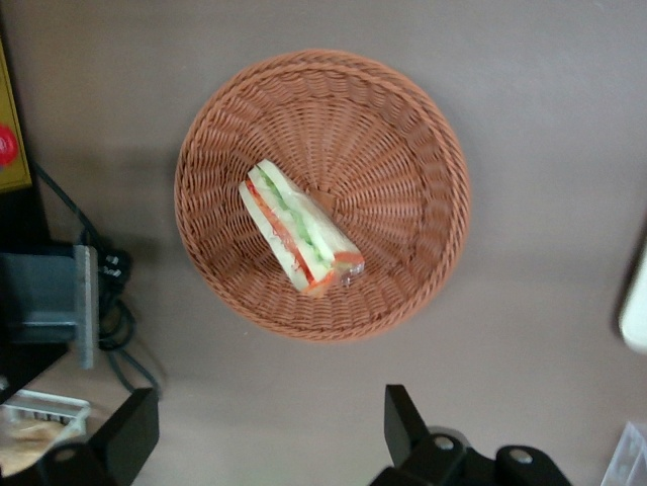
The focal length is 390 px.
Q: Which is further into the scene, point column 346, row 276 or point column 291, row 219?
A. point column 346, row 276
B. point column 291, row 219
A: A
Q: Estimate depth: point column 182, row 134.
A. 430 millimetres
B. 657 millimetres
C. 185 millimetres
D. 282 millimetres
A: A
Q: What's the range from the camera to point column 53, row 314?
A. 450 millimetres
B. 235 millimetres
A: A
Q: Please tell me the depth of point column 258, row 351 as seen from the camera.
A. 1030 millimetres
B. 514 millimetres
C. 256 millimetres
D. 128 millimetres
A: B
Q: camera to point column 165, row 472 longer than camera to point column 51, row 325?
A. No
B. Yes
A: B
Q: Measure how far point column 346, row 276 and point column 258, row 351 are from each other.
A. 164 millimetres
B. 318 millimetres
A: A
